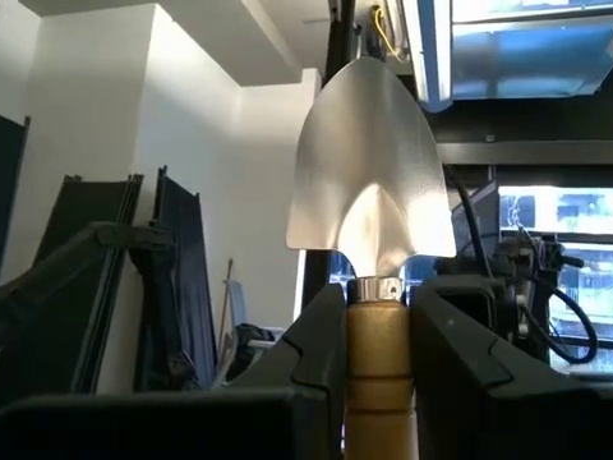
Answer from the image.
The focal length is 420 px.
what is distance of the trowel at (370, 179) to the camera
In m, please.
roughly 0.104 m
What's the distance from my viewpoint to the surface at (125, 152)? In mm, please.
roughly 2846 mm
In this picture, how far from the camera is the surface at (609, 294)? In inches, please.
roughly 115.5 in
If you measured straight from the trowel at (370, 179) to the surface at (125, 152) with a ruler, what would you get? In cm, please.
roughly 303.8 cm
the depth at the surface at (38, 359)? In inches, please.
roughly 97.7 in
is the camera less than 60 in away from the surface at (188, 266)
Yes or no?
no
